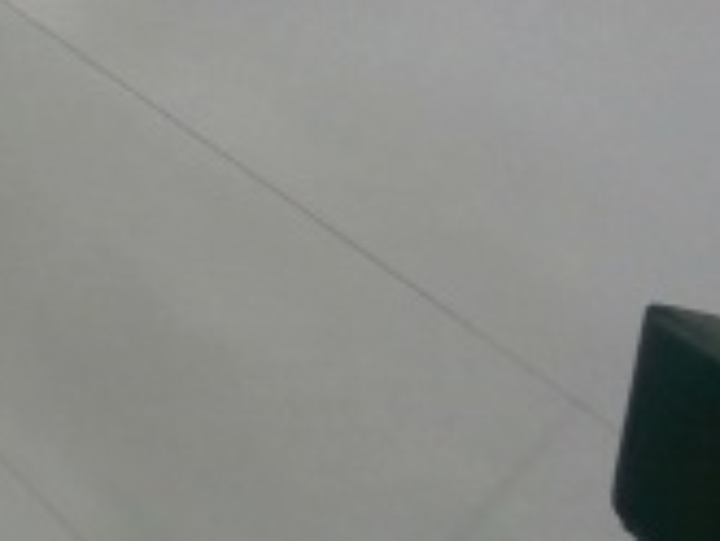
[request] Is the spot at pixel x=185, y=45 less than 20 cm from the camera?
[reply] no
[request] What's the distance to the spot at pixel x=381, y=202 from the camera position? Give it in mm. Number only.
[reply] 238
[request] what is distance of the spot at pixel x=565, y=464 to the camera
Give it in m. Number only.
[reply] 0.205
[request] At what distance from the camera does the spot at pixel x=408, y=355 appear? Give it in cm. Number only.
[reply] 21.6
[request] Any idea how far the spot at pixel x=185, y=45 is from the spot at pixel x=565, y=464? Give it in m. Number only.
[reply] 0.148
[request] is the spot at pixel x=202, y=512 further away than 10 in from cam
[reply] no
